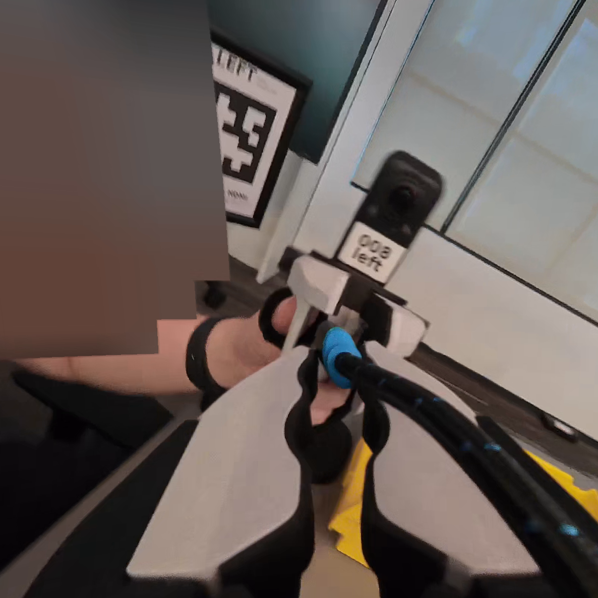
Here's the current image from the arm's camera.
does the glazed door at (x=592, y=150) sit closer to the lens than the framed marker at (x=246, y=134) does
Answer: No.
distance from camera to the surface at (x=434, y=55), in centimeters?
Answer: About 261.8 centimeters from the camera.
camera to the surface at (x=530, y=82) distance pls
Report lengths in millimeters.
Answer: About 2492 millimeters.
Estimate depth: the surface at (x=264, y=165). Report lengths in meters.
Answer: Looks like 0.929 meters.
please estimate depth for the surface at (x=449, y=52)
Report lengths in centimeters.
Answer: 259.4 centimeters from the camera.
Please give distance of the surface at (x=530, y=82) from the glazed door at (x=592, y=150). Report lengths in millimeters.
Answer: Best guess: 540 millimeters.
